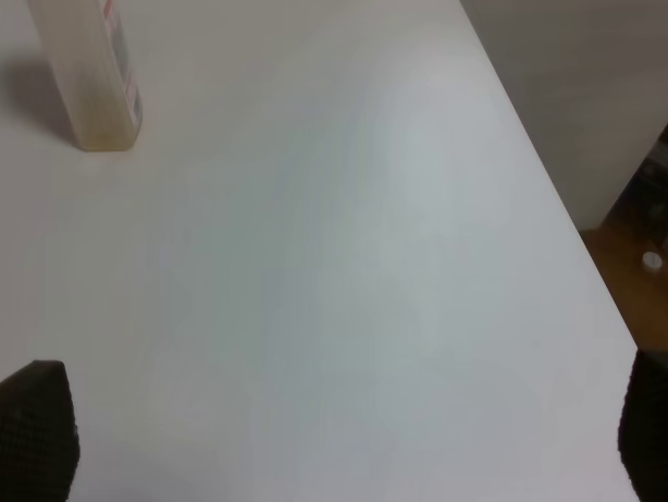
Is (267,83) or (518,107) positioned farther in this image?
(518,107)

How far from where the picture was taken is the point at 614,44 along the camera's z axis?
42.18 inches

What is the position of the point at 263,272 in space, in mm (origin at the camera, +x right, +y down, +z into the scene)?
(-44, 14, 413)

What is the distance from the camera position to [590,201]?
1.438m

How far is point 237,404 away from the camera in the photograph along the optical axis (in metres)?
0.352

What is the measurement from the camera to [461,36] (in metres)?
0.602

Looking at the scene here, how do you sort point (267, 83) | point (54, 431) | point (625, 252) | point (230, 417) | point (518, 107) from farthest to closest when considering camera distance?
1. point (625, 252)
2. point (518, 107)
3. point (267, 83)
4. point (230, 417)
5. point (54, 431)

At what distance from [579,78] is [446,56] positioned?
63.3 centimetres

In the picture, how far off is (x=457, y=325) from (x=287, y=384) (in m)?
0.110

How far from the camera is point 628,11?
1.024 meters

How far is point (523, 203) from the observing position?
0.472 metres

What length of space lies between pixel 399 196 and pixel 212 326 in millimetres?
166

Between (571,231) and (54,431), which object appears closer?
(54,431)

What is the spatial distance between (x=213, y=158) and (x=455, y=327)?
21.4cm

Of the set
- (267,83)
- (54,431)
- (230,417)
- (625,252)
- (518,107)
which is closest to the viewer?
(54,431)

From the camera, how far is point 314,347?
378 millimetres

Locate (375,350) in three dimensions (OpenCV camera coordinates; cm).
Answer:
(2.4, 5.8, 38.0)

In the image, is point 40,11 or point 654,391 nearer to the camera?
point 654,391

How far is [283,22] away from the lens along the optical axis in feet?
1.964

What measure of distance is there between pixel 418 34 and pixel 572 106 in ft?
2.201

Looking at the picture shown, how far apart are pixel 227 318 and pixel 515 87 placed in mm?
861

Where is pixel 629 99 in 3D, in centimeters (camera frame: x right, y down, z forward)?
(52.9, -27.1, 119.3)

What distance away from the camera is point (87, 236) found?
423 millimetres
